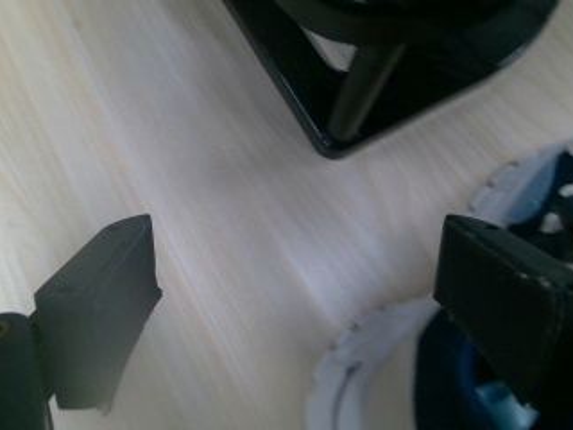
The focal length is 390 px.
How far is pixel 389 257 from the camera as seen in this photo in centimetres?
20.6

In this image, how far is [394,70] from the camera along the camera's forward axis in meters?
0.218

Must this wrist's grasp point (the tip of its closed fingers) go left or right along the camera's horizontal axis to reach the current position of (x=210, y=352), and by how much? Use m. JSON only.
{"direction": "left", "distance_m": 0.038}

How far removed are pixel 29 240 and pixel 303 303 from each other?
14.5 cm

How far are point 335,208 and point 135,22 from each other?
164mm

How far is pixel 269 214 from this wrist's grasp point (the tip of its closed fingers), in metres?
0.095

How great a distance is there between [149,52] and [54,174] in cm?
8.9

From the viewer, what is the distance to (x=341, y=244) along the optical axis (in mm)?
205

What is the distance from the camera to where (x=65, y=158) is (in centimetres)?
20.5

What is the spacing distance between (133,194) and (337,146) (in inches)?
4.38

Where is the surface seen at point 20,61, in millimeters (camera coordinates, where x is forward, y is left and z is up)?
(217, 156, 90)

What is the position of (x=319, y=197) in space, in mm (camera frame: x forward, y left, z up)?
(211, -17, 9)

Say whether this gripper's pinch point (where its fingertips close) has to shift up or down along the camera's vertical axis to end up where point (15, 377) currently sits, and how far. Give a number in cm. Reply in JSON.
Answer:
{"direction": "down", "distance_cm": 1.7}

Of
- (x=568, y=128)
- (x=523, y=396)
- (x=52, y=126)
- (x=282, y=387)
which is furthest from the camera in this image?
(x=568, y=128)

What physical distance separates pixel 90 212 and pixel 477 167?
212 millimetres

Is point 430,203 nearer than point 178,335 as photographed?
No

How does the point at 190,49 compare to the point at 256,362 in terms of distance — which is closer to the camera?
the point at 256,362

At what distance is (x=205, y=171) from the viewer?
21.0 centimetres

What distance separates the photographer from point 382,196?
214 mm

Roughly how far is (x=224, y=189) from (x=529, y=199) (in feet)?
0.464

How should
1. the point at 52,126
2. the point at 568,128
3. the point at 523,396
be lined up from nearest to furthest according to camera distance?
the point at 523,396 < the point at 52,126 < the point at 568,128

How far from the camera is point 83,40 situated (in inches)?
8.79

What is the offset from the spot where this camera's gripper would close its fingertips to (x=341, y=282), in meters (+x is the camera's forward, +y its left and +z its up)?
(0.088, -0.026, -0.028)

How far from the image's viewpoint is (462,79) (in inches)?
8.74

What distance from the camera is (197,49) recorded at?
227 mm

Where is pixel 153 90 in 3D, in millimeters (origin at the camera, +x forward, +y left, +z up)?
(219, 77, 72)

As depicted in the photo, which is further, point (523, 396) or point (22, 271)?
point (22, 271)
